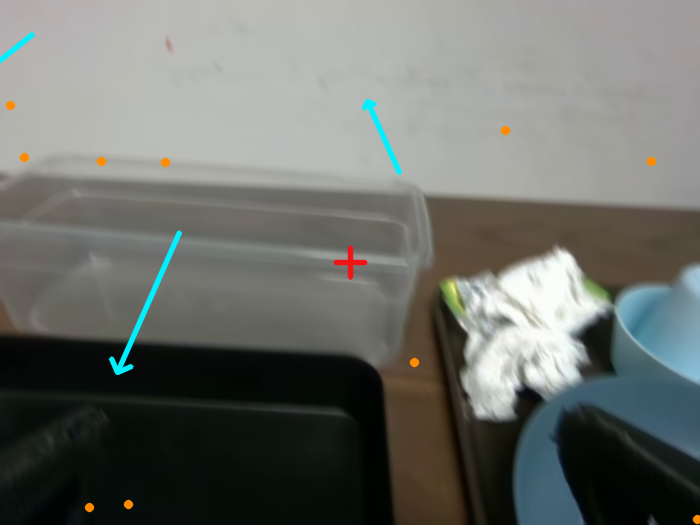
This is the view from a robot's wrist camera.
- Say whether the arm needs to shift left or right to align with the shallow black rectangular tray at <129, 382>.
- Left
